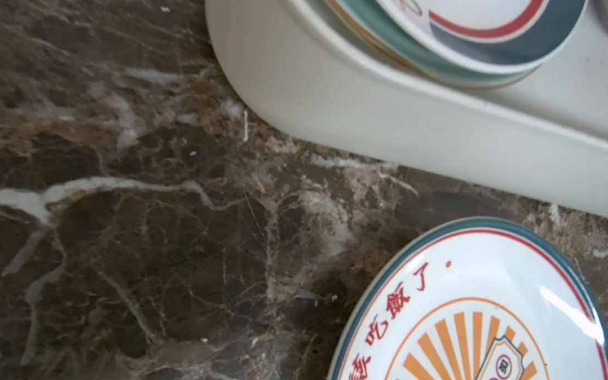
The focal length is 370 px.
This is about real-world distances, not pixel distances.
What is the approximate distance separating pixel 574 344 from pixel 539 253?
54 millimetres

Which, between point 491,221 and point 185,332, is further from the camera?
point 491,221

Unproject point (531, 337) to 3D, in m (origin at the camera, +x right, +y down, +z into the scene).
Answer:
(0.119, 0.073, 0.199)

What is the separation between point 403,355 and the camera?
16.9cm

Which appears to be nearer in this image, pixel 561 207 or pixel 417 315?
pixel 417 315

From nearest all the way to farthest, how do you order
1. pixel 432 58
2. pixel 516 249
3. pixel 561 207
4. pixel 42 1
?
pixel 42 1 < pixel 432 58 < pixel 516 249 < pixel 561 207

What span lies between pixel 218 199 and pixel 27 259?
69 mm

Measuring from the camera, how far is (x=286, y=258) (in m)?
0.159

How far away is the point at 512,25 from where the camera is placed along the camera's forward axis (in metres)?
0.205

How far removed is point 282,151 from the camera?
16.5 cm

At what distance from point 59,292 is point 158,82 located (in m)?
0.081

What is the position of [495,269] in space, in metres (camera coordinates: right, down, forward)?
(0.096, 0.038, 0.192)

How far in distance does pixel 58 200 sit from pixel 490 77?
0.189m

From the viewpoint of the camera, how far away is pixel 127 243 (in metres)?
0.133

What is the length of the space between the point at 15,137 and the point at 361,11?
0.136 meters

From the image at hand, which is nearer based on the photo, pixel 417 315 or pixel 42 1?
pixel 42 1

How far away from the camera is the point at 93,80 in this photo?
0.137 metres

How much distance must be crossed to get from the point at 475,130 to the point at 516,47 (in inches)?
4.12

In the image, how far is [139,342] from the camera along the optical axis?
0.130 metres

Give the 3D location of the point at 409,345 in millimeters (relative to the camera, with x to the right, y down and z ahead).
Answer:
(48, 67, 171)

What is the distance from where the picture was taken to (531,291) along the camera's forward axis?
20.1 cm

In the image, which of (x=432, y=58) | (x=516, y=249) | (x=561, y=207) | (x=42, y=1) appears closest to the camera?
(x=42, y=1)

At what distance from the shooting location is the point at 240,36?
11.5 centimetres
